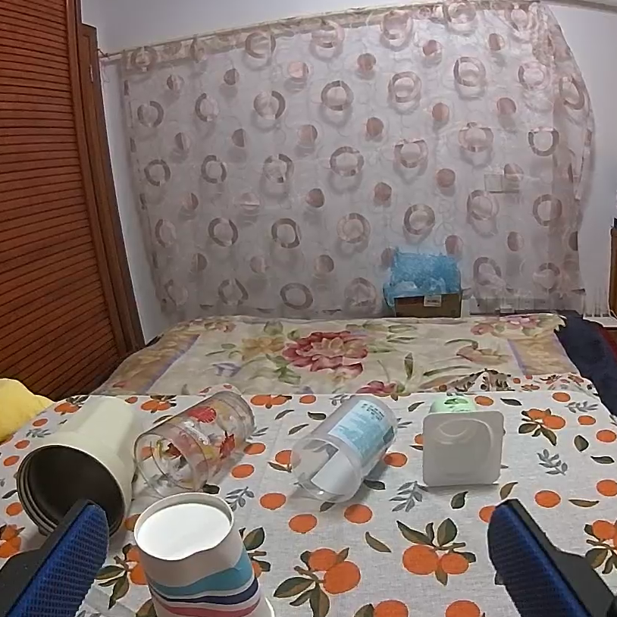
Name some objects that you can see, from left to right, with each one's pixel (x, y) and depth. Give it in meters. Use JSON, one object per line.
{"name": "clear floral glass", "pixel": [189, 449], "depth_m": 0.352}
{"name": "white plastic container", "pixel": [331, 461], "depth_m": 0.342}
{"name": "blue plastic bag", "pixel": [412, 274], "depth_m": 2.077}
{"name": "cardboard box", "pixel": [431, 305], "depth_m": 1.960}
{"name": "white plastic container", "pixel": [463, 440], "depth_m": 0.336}

